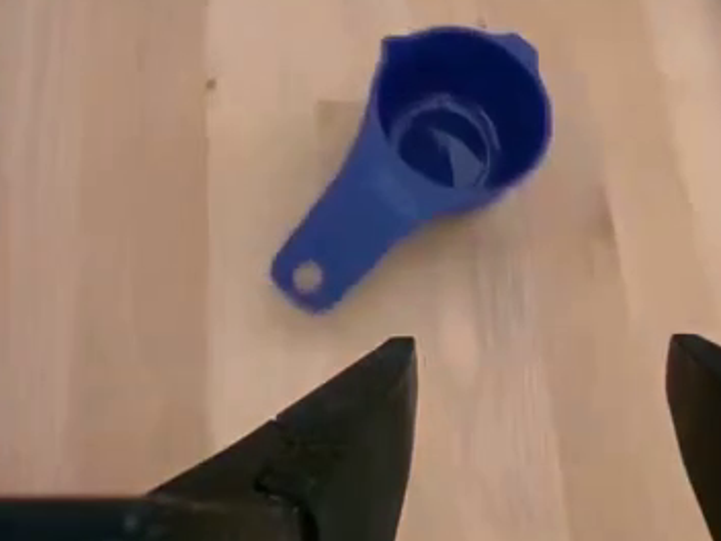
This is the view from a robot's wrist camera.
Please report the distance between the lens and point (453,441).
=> 26.9 cm.
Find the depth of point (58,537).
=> 4.0 cm.
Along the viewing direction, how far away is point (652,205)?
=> 31.3 cm.
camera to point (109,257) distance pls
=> 27.2 cm.
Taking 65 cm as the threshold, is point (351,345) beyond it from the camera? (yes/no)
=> No.
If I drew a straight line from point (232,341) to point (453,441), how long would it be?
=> 9.5 cm.
